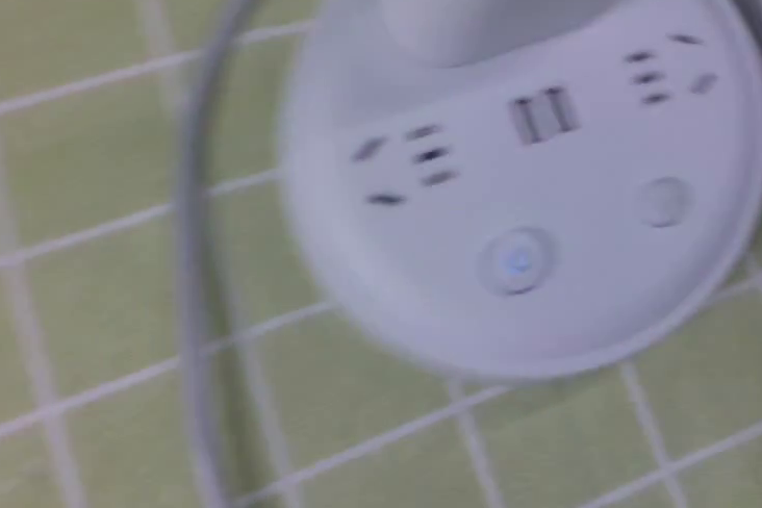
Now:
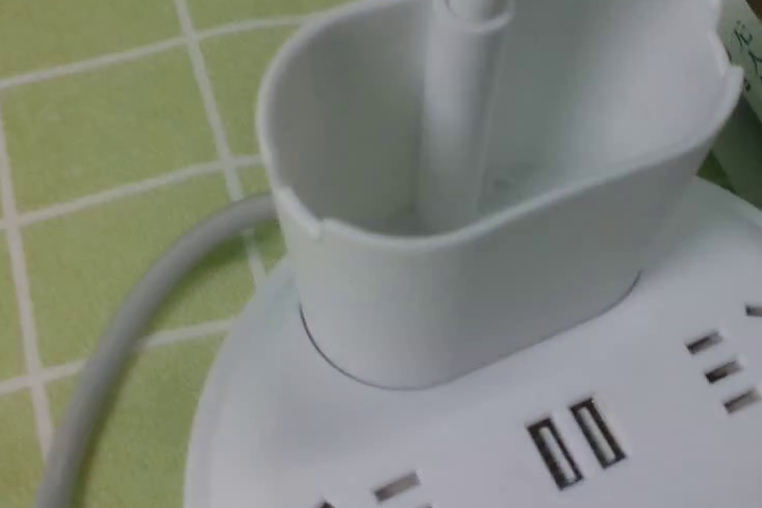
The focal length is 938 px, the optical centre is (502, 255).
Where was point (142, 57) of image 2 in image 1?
out of view
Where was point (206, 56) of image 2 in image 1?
out of view
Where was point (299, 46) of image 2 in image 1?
out of view
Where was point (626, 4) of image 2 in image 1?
out of view
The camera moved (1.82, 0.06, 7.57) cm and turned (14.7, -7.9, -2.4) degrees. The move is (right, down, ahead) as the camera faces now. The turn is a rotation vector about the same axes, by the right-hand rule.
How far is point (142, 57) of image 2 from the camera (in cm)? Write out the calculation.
Match in image 1: out of view, so can't triangulate
Depth by eye: about 23.5 cm
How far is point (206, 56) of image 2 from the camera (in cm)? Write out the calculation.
Match in image 1: out of view, so can't triangulate
Depth by eye: about 23.7 cm
